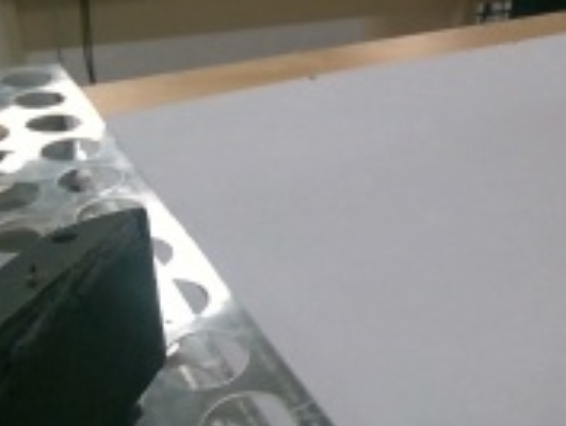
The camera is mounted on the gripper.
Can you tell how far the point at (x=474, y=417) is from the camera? 24 centimetres
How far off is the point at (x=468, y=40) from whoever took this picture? 65 centimetres
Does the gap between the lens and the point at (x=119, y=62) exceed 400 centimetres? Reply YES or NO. NO
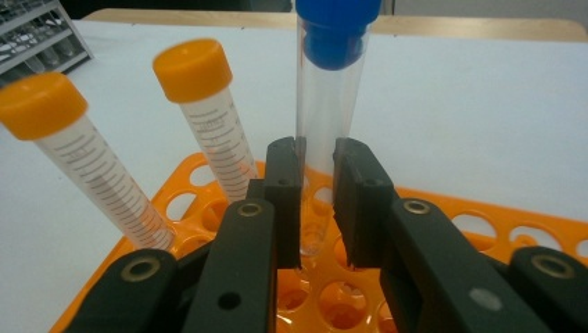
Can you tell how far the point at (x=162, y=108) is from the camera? 30 centimetres
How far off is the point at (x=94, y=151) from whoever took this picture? 10 centimetres
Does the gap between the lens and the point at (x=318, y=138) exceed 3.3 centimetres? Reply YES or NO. YES
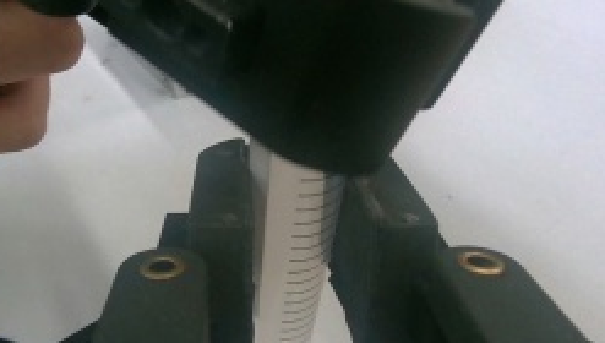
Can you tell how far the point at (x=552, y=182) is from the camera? 26 centimetres
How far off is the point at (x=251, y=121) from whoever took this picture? 7 centimetres
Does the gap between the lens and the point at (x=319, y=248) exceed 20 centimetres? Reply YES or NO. NO
